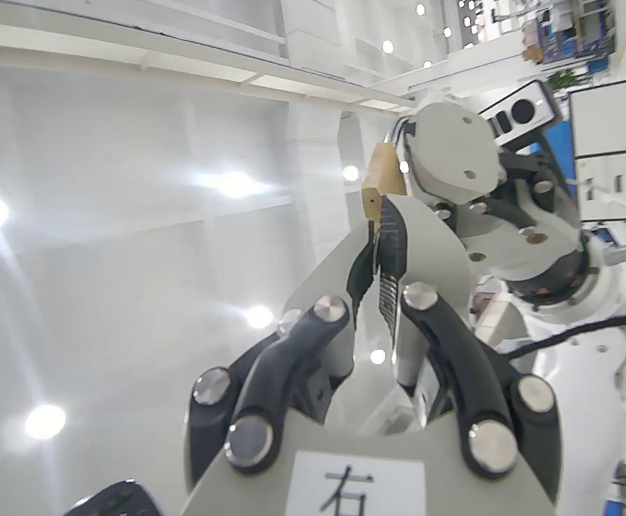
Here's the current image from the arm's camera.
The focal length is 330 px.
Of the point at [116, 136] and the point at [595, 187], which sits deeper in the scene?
The point at [116, 136] is farther.
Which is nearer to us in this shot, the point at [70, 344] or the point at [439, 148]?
The point at [439, 148], I think.
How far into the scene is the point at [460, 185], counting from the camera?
Estimated at 0.5 ft.
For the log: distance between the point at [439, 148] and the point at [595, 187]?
My estimate is 7.5 ft.
